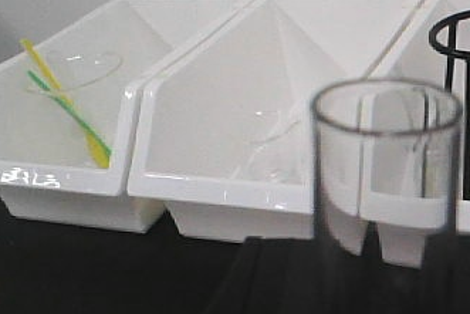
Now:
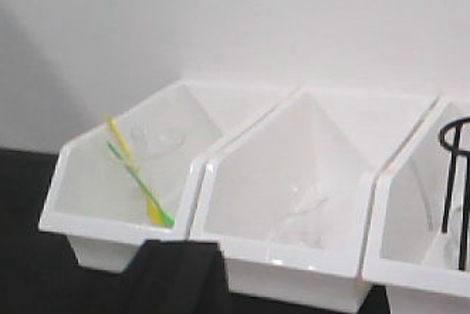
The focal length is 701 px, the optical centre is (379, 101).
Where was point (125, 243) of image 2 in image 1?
[56, 189]
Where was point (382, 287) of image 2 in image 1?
[373, 224]
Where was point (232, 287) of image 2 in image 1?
[186, 232]
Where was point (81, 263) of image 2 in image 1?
[14, 213]
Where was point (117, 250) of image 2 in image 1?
[50, 197]
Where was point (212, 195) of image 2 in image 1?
[153, 126]
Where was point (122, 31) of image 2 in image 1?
out of view
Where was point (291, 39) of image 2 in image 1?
out of view
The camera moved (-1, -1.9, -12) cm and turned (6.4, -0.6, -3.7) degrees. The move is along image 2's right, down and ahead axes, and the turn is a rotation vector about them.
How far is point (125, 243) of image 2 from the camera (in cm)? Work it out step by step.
Match in image 1: (56, 189)
Lens distortion: small
Corrected for the turn = (56, 189) rotated by (-6.4, 0.6, 3.7) degrees = (51, 248)
Parallax in x = 51 − 125 = -74 px
Pixels from centre = 51 − 379 = -328 px
Depth = (focal length × move right − pixels from centre × move ahead) / parallax = (701 × (-1) − (-328) × (-12)) / (-74) = (-701 − 3936) / (-74) = -4637 / (-74) = 62.7 cm
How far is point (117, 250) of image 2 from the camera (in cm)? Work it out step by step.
Match in image 1: (50, 197)
Lens distortion: small
Corrected for the turn = (50, 197) rotated by (-6.4, 0.6, 3.7) degrees = (44, 256)
Parallax in x = 44 − 117 = -73 px
Pixels from centre = 44 − 379 = -335 px
Depth = (focal length × move right − pixels from centre × move ahead) / parallax = (701 × (-1) − (-335) × (-12)) / (-73) = (-701 − 4020) / (-73) = -4721 / (-73) = 64.7 cm
